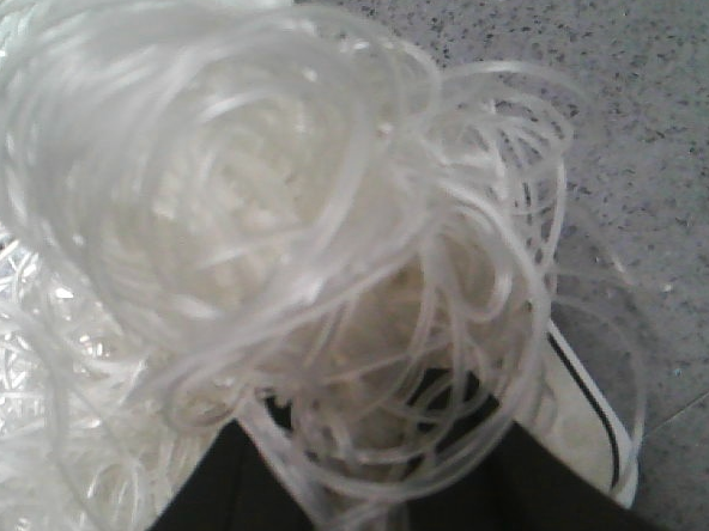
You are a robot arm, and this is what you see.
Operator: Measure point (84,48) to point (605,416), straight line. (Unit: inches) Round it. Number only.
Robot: 7
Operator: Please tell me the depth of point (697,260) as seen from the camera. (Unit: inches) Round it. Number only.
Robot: 8
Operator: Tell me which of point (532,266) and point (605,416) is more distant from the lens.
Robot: point (605,416)
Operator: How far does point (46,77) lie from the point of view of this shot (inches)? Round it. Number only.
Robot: 5
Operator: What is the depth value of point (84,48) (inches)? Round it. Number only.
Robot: 5
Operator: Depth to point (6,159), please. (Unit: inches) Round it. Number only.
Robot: 5
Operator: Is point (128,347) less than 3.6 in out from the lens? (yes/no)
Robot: no
